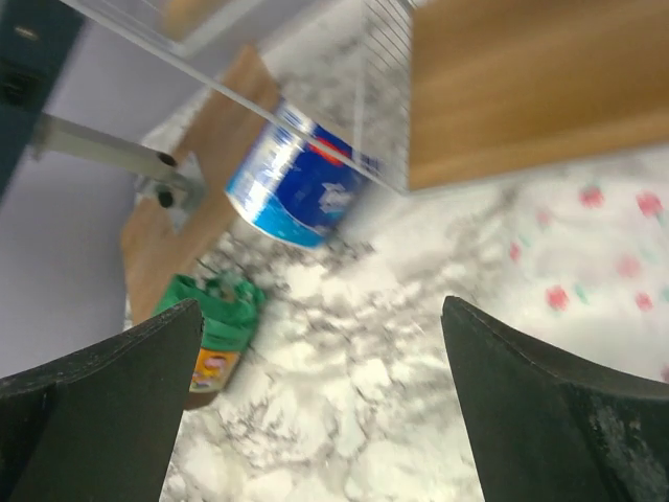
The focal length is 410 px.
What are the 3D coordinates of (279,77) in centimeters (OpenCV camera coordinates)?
(-7.8, -23.8, 55.5)

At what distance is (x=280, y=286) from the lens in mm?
483

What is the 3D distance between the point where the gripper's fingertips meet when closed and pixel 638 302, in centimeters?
14.2

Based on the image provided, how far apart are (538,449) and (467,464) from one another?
0.893 feet

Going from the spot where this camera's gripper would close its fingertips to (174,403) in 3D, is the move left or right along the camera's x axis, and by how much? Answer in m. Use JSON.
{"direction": "left", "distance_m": 0.043}

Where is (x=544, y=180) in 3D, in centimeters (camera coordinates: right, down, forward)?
(15.8, -5.6, 31.1)

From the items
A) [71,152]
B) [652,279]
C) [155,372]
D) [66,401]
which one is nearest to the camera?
[66,401]

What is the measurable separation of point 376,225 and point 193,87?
1.556 feet

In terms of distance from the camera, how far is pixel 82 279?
745 mm

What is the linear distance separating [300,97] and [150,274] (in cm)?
38.3

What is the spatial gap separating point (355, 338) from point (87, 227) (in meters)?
0.626

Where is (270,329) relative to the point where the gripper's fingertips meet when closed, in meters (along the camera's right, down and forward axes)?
(-0.072, 0.070, 0.332)

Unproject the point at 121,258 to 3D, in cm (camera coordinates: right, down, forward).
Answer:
(-42.5, 1.1, 80.5)

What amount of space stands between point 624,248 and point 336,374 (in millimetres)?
288

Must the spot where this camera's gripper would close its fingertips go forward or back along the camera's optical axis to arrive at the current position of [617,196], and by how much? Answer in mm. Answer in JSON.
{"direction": "forward", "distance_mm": 37}

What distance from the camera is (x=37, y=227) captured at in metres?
0.705

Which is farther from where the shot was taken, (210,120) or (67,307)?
(67,307)

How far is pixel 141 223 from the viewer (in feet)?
2.379

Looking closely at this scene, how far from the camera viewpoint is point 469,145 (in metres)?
0.341

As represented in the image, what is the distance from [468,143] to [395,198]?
0.086 m

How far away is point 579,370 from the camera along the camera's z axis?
0.258ft

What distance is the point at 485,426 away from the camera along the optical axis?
0.347ft

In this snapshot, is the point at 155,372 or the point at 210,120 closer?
the point at 155,372

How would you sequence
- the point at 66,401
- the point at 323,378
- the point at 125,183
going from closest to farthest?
the point at 66,401
the point at 323,378
the point at 125,183

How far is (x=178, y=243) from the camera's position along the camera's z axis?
628 mm

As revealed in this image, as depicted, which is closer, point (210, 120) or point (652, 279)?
point (652, 279)

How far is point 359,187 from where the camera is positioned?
396mm
